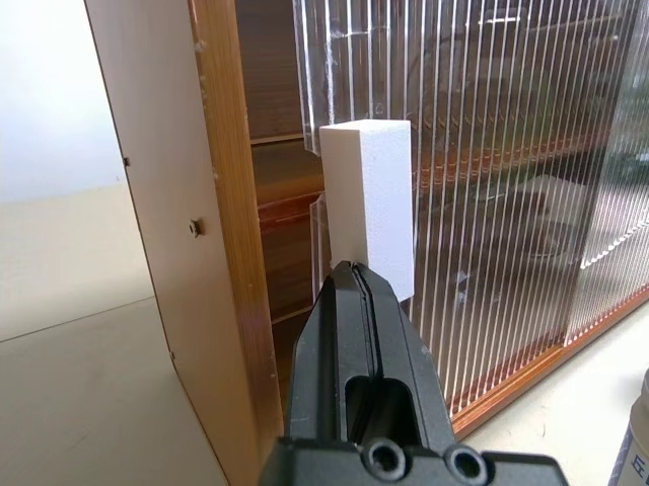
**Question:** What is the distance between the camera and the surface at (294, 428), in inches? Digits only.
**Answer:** 2.4

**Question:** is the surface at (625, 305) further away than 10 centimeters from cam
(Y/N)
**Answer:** Y

